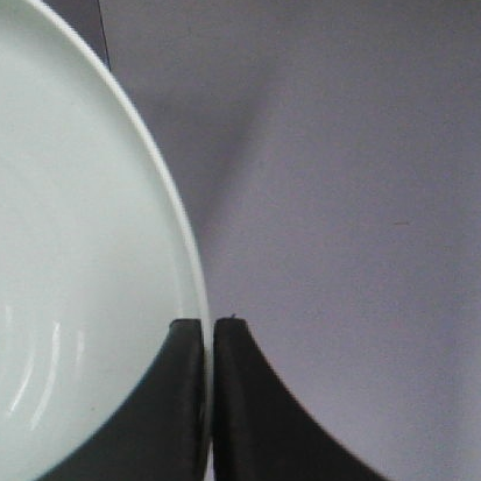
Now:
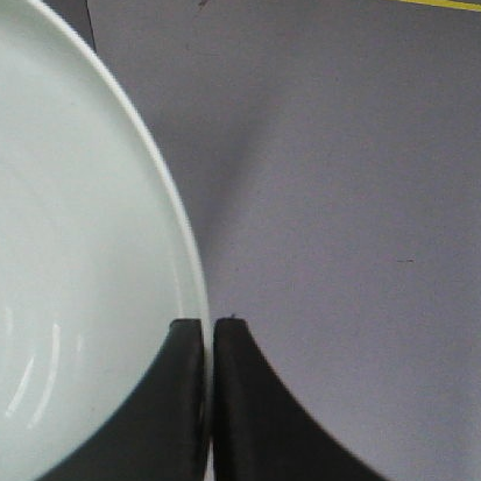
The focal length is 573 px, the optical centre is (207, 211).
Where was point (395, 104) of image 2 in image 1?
[389, 82]
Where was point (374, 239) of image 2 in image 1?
[371, 205]
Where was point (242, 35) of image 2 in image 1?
[242, 19]
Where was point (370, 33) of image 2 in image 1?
[365, 16]
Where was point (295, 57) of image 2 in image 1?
[293, 40]
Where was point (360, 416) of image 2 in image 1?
[360, 362]
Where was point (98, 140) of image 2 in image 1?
moved
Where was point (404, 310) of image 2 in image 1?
[400, 268]
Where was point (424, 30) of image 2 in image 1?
[416, 13]
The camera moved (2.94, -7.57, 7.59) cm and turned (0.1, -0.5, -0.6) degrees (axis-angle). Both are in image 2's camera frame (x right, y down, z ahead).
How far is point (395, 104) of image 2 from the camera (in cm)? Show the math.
Match in image 1: (389, 82)
Lens distortion: small
With the camera's turn undone = (389, 82) rotated by (-0.1, 0.5, 0.6) degrees = (396, 85)
Disparity in y = 85 - 104 = -19 px
Pixels from centre = 85 - 211 = -126 px
Depth = (focal length * move down - pixels from centre * move ahead) / disparity = (573 * (-7.57) - (-126) * 7.59) / (-19) = (-4337.61 - (-956.34)) / (-19) = -3381.27 / (-19) = 178.0 cm
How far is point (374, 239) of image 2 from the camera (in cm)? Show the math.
Match in image 1: (371, 205)
Lens distortion: small
With the camera's turn undone = (371, 205) rotated by (-0.1, 0.5, 0.6) degrees = (376, 208)
Disparity in y = 208 - 239 = -31 px
Pixels from centre = 208 - 211 = -3 px
Depth = (focal length * move down - pixels from centre * move ahead) / disparity = (573 * (-7.57) - (-3) * 7.59) / (-31) = (-4337.61 - (-22.77)) / (-31) = -4314.84 / (-31) = 139.2 cm
